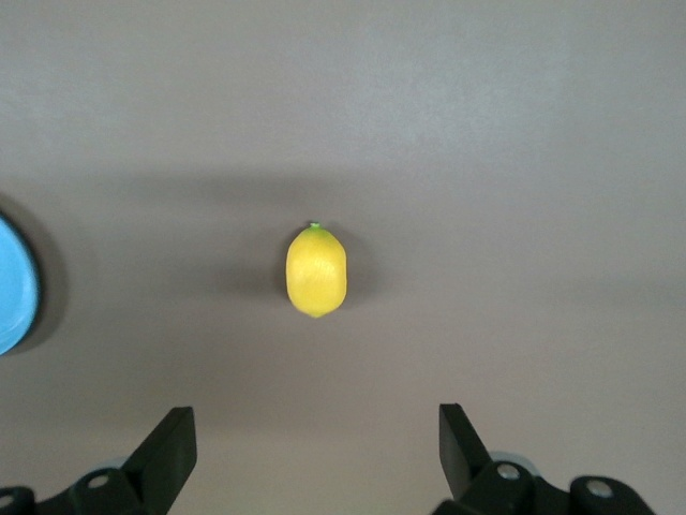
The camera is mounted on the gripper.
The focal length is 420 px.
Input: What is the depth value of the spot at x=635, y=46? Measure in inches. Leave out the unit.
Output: 15.0
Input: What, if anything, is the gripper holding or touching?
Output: Nothing
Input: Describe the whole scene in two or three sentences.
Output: A yellow lemon with a green tip rests on a plain greyish surface, casting soft shadows. Part of a round blue object shows at the left edge. Two black gripper fingers reach in from the bottom of the view.
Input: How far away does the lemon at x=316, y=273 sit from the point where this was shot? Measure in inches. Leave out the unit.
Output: 15.1
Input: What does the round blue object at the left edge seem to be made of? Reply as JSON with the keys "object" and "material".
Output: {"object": "round blue object", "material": "plastic"}
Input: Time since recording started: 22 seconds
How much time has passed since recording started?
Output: 22 seconds have passed since recording started.
